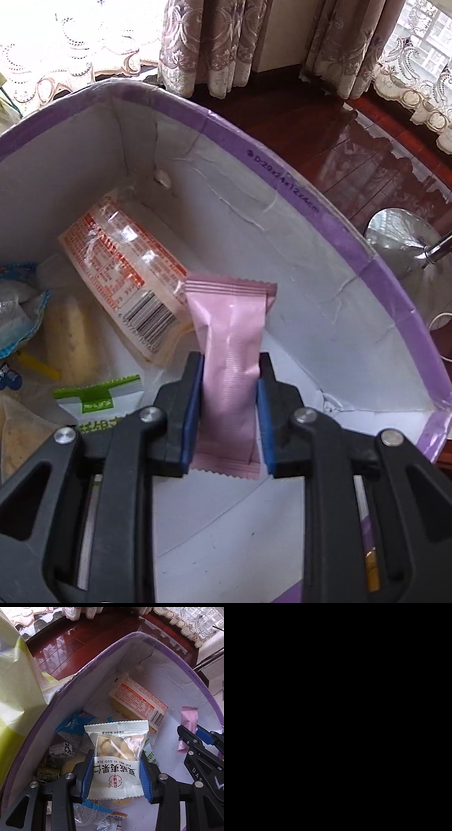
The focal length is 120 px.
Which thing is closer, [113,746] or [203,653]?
[113,746]

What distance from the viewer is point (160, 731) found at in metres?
0.246

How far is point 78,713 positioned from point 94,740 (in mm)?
67

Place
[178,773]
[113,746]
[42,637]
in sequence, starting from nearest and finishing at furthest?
[113,746] < [178,773] < [42,637]

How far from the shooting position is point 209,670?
874 millimetres

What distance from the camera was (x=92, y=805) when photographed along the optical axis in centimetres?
13.5

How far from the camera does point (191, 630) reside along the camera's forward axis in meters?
0.861

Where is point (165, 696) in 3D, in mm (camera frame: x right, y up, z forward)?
(107, 45, 227)

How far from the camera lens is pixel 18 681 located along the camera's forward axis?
0.064 metres

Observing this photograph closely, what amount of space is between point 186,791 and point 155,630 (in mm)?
1657

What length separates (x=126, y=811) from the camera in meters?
0.197

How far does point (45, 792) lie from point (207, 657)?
95.8 cm

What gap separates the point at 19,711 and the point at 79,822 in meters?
0.151

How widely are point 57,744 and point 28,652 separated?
119 mm

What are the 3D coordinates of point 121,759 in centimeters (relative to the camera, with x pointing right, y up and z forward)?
(0.8, -3.6, 10.4)

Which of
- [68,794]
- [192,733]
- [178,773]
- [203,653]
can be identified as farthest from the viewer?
[203,653]

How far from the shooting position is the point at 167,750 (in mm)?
244

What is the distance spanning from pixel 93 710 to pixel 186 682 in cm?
16.9

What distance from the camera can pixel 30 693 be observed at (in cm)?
7.1

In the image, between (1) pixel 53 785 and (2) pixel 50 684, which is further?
(2) pixel 50 684

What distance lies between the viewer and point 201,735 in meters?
0.156

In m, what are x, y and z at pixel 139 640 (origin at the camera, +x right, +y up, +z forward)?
(0.037, 0.110, 0.144)

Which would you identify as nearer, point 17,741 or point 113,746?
point 17,741
